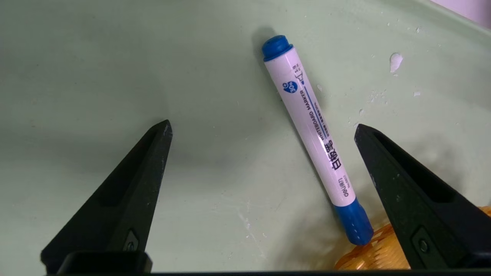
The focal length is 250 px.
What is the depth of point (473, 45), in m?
0.163
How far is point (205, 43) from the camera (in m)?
0.120
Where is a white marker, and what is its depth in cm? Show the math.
Position in the image: (314, 138)
Edge pixels: (305, 147), (330, 136)
Span in pixels = √((330 − 305)² + (147 − 136)²) = 27 px
Physical span ≈ 1.5 cm
Distance from the camera = focal length × physical span ÷ span in pixels = 250 × 1.5 ÷ 27 = 13.9 cm
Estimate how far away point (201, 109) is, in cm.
12.8
